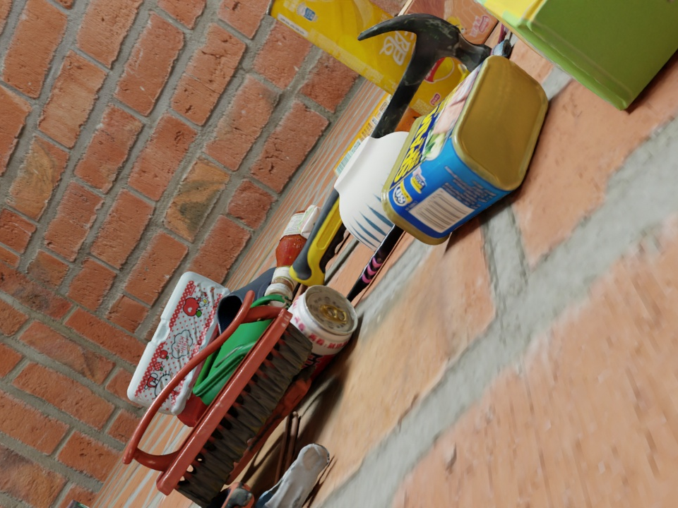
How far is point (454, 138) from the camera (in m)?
0.389
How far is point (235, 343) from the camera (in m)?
0.687
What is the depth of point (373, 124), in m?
0.771
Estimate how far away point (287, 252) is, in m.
0.871
